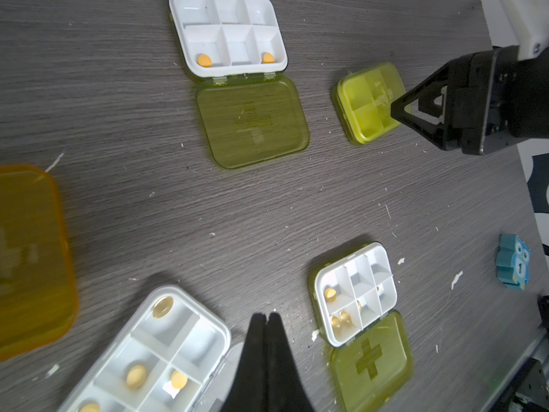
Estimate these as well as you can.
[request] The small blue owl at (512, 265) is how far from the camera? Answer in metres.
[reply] approximately 0.370 meters
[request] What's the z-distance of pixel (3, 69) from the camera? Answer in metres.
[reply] approximately 0.130 meters
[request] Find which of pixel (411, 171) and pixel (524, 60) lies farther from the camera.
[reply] pixel (411, 171)
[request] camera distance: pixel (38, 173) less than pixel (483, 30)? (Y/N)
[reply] Y
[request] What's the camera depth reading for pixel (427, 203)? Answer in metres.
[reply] approximately 0.318 meters
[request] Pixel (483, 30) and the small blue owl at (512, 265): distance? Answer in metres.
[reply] approximately 0.411 meters
